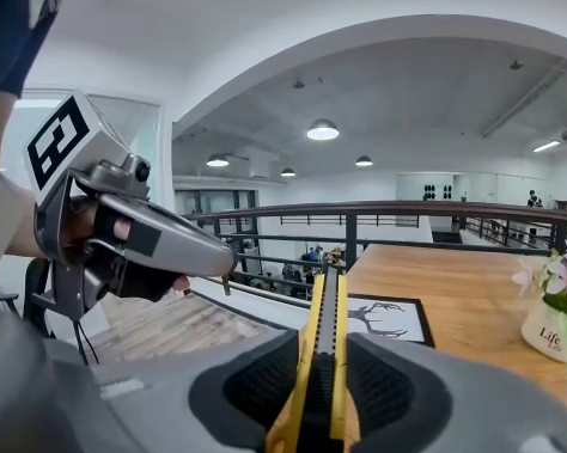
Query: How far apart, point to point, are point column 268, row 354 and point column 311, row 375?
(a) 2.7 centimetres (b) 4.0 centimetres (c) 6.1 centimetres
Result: b
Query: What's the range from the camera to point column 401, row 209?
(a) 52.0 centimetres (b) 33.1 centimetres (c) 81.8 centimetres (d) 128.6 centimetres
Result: c
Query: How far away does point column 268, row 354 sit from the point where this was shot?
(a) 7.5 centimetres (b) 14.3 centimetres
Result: a
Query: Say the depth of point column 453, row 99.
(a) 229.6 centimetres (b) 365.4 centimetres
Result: a
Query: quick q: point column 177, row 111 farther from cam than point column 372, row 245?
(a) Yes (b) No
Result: a
